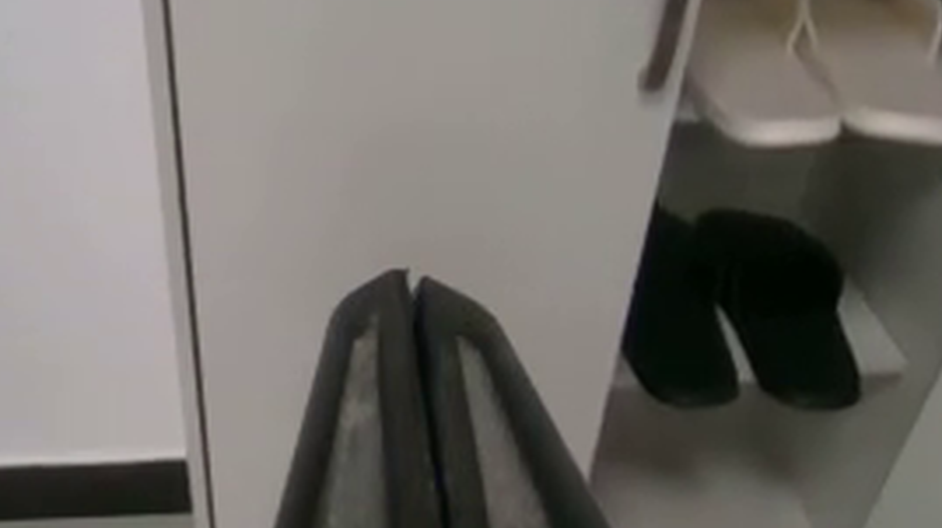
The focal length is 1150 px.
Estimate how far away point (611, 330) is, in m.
0.607
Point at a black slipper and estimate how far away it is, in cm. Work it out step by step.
Position in the image: (779, 264)
Edges: (735, 328), (841, 282)
Apparent span = √((841 - 735)² + (328 - 282)²) = 116 px
Real span ≈ 7.8 cm
Depth = focal length × real span / apparent span = 1150 × 7.8 / 116 = 77.3 cm
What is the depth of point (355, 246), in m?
0.555
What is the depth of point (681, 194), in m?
0.853
